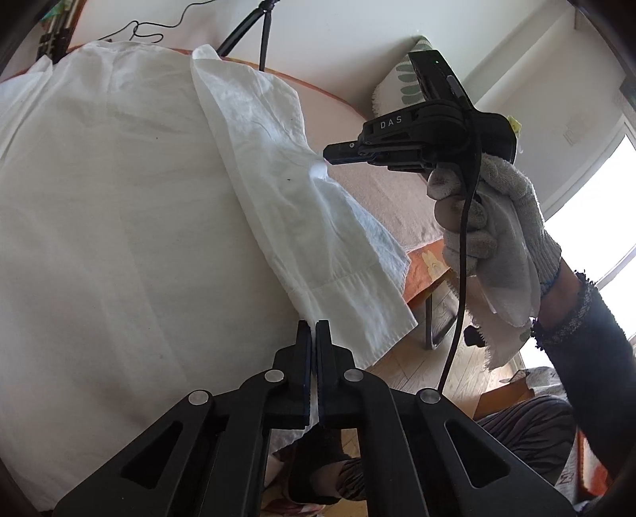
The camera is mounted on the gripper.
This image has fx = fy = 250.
Looking at pixel column 317, row 274 and pixel column 455, row 302, the camera sits closer to pixel column 317, row 274.
Pixel column 247, row 390 is at a depth of 71mm.
As the crow flies, pixel column 455, row 302 to pixel column 317, row 274 is 1250mm.
Pixel column 137, row 149 has a depth from the camera of 129mm.
The z-distance from the camera to pixel column 275, row 185 is 185mm.
The real-world distance between pixel column 275, row 185 and pixel column 327, row 306 is approximately 102mm.
